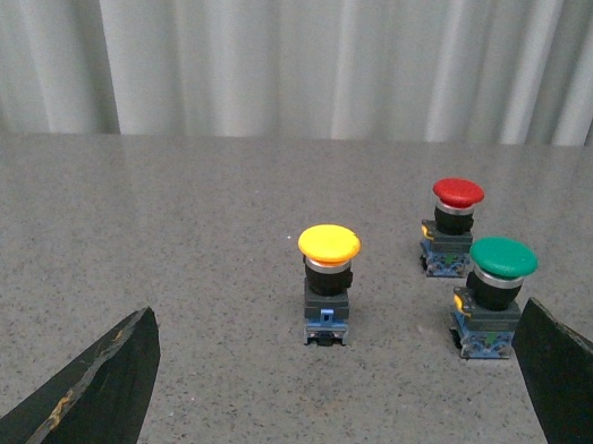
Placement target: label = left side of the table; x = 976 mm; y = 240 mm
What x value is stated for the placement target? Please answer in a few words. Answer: 976 mm
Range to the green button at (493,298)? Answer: ~27.4 cm
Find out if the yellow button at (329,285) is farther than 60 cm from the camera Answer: no
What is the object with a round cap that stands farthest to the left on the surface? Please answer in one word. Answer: Button
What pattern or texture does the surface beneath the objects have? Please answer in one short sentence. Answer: The surface has a fine, speckled grey-brown texture.
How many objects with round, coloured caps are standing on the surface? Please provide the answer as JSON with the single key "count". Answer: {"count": 3}
